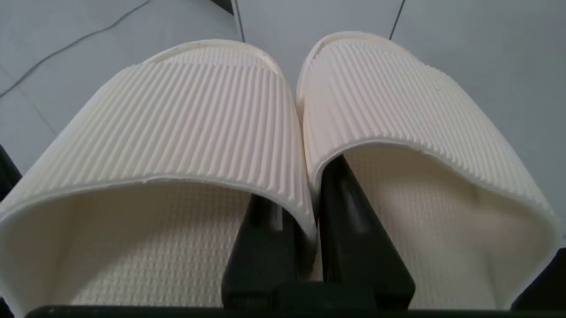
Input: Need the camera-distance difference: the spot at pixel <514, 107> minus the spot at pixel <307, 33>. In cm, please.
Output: -15.2
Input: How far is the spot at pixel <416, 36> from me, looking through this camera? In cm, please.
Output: 29.9
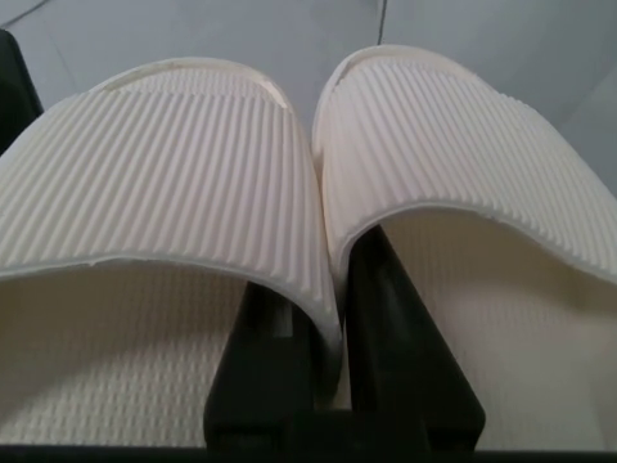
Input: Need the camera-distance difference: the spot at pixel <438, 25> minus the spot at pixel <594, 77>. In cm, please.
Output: 12.8
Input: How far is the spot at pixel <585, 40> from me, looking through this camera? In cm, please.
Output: 34.3
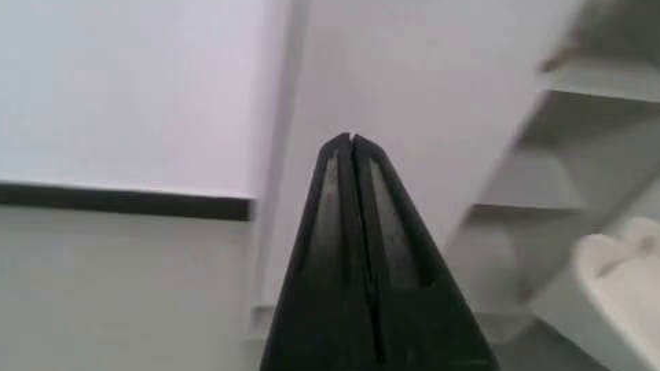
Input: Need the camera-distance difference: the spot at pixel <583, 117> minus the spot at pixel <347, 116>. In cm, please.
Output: 24.8
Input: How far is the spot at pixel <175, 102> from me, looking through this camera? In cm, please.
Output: 81.3
